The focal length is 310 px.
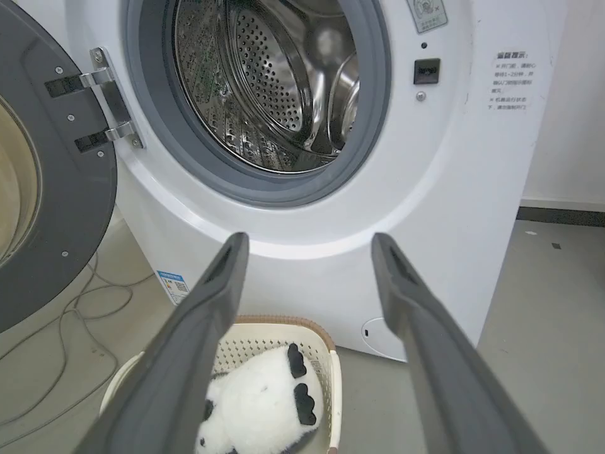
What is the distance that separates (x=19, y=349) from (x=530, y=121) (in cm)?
105.3

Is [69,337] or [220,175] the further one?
[69,337]

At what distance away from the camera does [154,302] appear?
30.66 inches

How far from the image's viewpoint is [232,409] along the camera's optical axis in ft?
1.367

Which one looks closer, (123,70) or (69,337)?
(123,70)

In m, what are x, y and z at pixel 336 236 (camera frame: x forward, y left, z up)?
(0.428, -0.047, -0.013)

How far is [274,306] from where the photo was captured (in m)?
0.552

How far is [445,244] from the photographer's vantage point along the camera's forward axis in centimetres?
35.8

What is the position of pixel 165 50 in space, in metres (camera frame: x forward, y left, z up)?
(0.417, 0.187, 0.242)

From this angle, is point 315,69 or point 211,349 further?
point 315,69

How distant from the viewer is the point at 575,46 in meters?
0.569

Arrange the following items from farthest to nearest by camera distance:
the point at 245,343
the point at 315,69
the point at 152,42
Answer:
1. the point at 315,69
2. the point at 245,343
3. the point at 152,42

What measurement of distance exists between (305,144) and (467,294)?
20.76 inches

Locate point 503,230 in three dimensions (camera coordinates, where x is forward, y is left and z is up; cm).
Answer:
(32.3, -21.2, -0.4)

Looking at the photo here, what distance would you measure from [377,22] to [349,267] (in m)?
0.287

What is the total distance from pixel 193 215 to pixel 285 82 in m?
0.396

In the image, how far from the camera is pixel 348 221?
0.408m

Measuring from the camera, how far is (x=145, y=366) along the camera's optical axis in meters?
0.063

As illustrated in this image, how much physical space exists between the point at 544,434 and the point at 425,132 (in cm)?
46.3

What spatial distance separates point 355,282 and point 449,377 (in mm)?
387

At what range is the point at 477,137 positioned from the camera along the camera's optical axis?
0.279 metres

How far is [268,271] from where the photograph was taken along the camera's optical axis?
19.67 inches

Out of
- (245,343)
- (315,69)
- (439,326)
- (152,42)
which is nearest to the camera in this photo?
(439,326)
